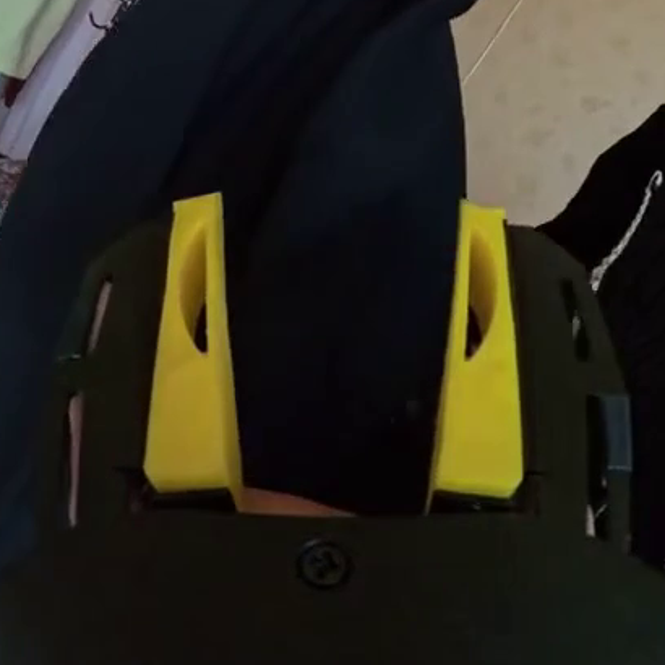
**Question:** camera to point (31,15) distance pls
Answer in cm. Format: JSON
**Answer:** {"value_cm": 130.9}

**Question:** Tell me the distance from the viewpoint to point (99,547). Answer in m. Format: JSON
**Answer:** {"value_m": 0.056}

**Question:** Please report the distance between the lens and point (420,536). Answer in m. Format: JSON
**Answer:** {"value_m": 0.058}

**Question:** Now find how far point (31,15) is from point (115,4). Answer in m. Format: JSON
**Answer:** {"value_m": 0.412}

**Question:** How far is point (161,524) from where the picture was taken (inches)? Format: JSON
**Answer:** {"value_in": 2.3}

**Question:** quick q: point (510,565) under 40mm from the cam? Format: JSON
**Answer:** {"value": false}

